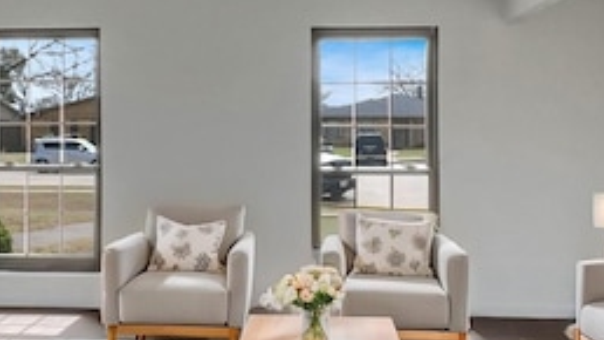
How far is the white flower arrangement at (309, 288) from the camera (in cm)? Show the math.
Edges: (267, 290), (344, 290)
Physical span ≈ 34.6 cm
Span in the image = 344 - 267 = 77 px
Focal length ≈ 820 px
Distance = focal length × physical span / span in the image = 820 × 34.6 / 77 = 368.5 cm
